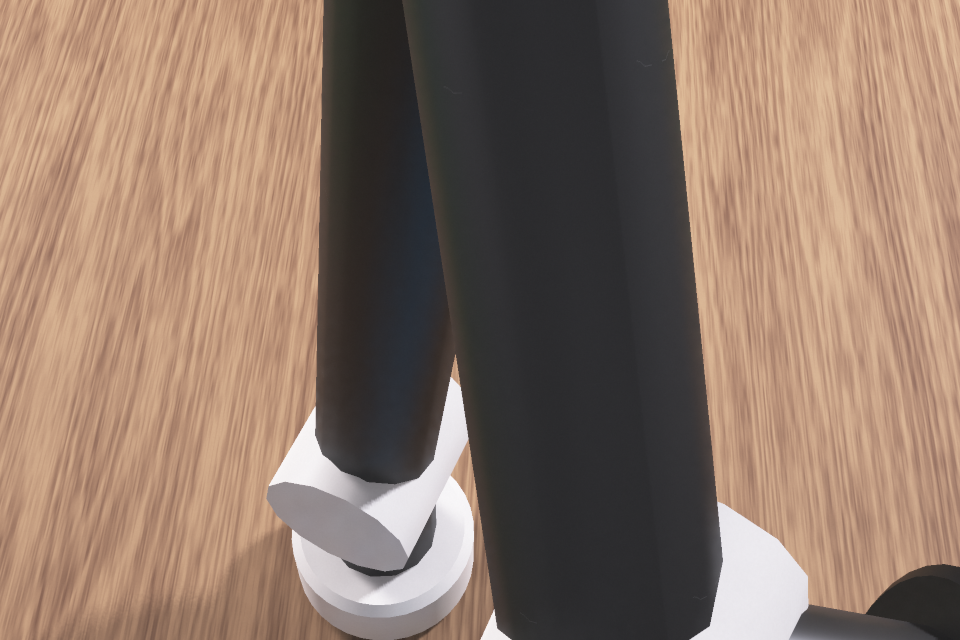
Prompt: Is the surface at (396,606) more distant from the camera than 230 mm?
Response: yes

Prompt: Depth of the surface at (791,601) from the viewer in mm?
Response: 261 mm

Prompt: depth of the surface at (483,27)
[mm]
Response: 211 mm

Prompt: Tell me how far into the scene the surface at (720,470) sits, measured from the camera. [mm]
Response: 619 mm

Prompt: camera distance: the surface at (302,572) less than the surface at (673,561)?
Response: no

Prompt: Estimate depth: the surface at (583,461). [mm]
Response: 229 mm

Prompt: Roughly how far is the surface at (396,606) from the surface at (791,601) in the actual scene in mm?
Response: 306 mm

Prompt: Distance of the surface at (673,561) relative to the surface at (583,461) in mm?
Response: 27 mm

